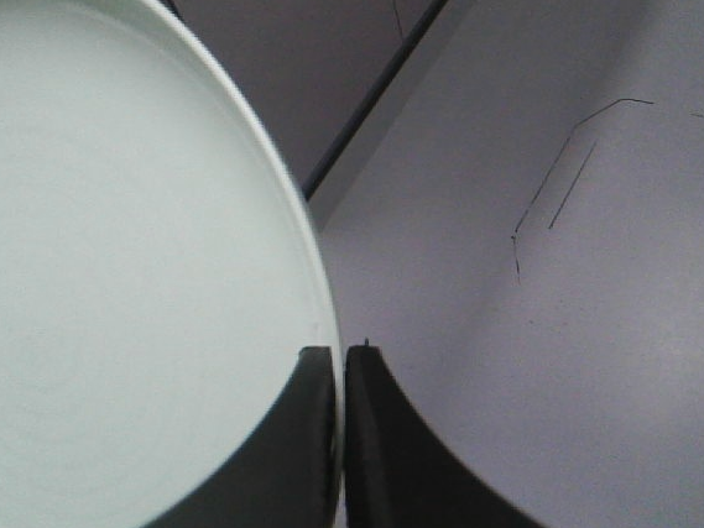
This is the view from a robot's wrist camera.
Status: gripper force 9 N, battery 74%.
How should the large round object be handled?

Grip it gently by its rim and keep it steady, since it may be breakable.

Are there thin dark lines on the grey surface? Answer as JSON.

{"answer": "yes"}

The plate near (108, 283) is how far from the camera in inches? Just the number.

6.3

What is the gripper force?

The gripper force is 9 N.

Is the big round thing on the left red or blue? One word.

White

Next, the distance between the plate near (108, 283) and the spot at (515, 174). (Unit: inches) Just the number.

52.8

Determine the distance from the spot at (370, 361) to the spot at (396, 404). (Unit: inches) Just the number.

0.6

